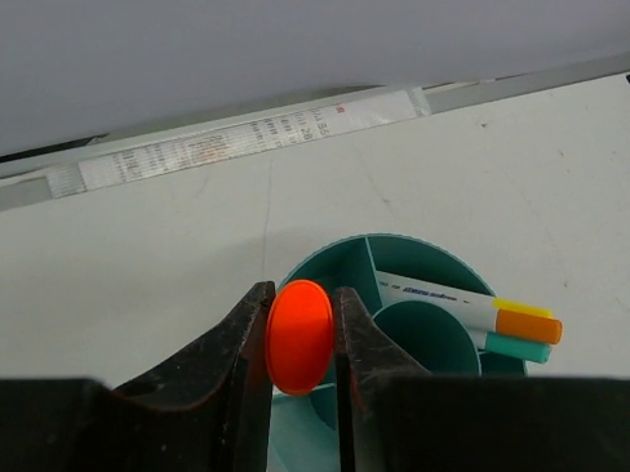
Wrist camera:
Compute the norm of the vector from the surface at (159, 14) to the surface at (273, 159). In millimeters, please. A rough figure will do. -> 130 millimeters
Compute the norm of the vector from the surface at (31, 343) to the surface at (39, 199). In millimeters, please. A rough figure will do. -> 101 millimeters
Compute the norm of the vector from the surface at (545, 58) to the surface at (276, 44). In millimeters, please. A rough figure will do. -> 321 millimeters
